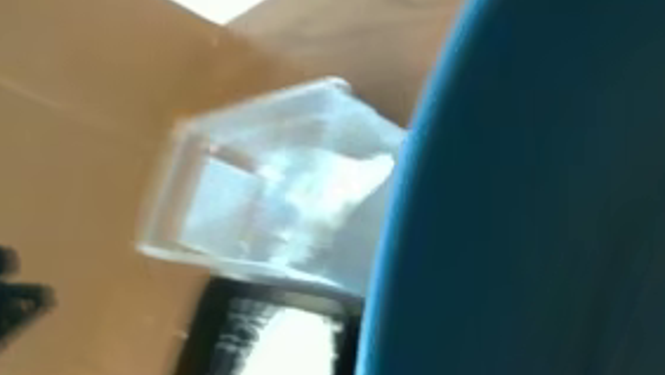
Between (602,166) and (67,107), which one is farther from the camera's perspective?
(67,107)

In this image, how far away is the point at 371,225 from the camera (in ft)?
1.888

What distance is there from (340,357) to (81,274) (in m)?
0.637

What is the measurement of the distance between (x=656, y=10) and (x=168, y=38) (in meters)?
1.103

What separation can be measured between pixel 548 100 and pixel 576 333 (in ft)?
0.119

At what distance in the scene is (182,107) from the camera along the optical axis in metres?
1.164

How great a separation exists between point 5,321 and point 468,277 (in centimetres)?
47.0

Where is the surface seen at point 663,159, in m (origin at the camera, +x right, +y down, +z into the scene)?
(0.054, -0.005, 0.122)

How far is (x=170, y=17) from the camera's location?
1.164 m

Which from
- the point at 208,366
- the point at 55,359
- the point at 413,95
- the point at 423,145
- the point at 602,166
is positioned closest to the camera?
the point at 423,145

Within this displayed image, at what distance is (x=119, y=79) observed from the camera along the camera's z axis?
1.121m

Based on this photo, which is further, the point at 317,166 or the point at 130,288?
the point at 130,288

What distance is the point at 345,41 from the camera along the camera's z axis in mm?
772

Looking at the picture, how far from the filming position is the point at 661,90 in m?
0.119

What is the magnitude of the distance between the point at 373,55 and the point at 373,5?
68 millimetres

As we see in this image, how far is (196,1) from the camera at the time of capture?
114.6cm

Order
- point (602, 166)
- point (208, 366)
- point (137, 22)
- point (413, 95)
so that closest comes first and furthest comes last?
point (602, 166) < point (413, 95) < point (208, 366) < point (137, 22)

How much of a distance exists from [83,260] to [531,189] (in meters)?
1.048

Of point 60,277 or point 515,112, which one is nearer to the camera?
point 515,112

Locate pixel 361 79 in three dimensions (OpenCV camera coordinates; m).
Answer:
(0.028, -0.099, 0.708)

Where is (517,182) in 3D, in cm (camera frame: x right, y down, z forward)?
(2.6, -0.1, 10.8)

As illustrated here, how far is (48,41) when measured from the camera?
1.076 metres

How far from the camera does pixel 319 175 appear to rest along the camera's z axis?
0.620 meters
